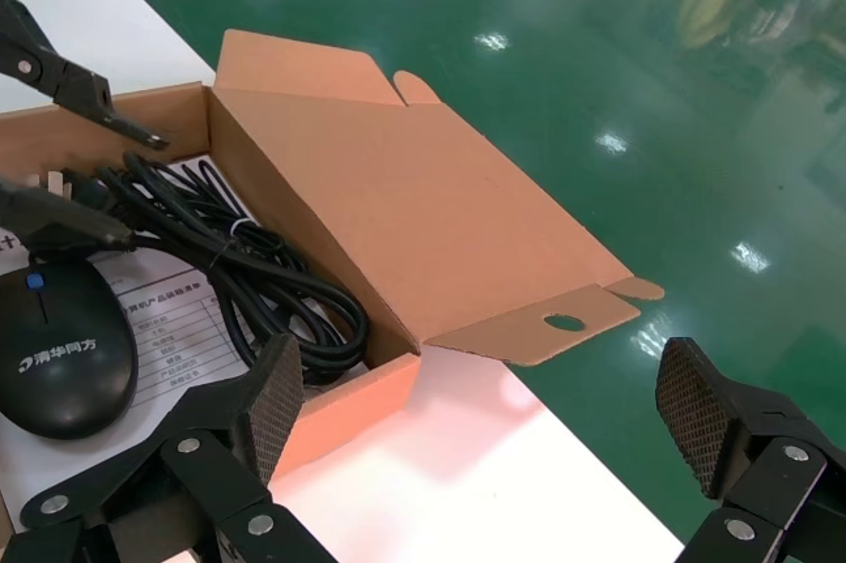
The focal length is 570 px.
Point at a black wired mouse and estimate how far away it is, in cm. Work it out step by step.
Pixel: (55, 353)
Edges: (33, 267), (76, 438)
Apparent size = √((76 − 33)² + (438 − 267)²) = 176 px
Real size ≈ 8.1 cm
Distance from the camera = focal length × real size ÷ apparent size = 570 × 8.1 ÷ 176 = 26.2 cm
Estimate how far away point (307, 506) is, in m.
0.27
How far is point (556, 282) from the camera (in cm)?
36.6
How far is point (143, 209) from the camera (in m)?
0.30
